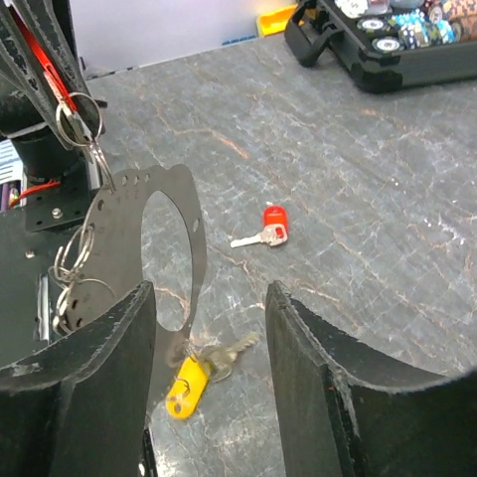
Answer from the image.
side offset from the fingertips to the loose red-headed key near <273, 224> (metres) ... right by 0.058
gap fingertips the yellow-headed key near <186, 386> (metres) ... 0.181
remaining end effector advance to the loose red-headed key near <273, 224> (metres) ... 0.190
